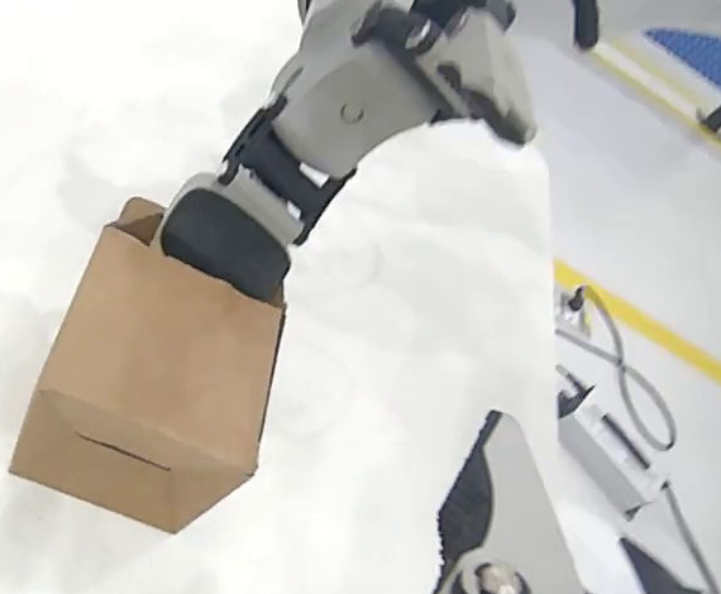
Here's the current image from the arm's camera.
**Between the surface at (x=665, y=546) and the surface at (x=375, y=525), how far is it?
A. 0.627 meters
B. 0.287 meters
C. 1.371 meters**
C

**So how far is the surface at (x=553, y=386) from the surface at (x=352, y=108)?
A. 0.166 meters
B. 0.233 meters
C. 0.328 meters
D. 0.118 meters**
C

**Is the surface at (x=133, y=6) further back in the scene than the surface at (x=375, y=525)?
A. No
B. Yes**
B

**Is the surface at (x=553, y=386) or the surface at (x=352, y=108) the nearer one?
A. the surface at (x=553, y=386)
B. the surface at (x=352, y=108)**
B

